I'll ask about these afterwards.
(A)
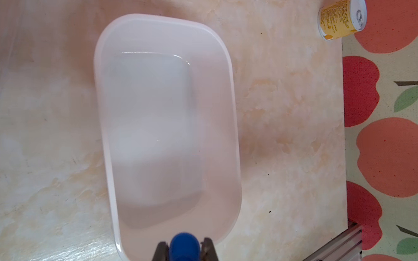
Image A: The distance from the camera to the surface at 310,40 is 0.506 meters.
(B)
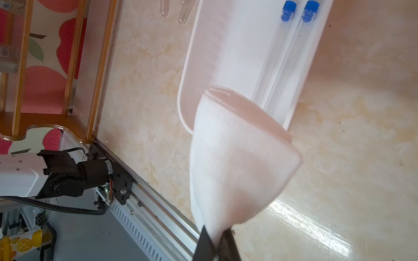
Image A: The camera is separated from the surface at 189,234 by 0.088 meters.
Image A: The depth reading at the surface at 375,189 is 0.645 meters.
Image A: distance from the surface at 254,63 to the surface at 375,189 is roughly 0.511 meters
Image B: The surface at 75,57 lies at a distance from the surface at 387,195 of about 0.764 meters.
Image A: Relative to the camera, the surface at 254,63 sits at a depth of 0.395 meters.
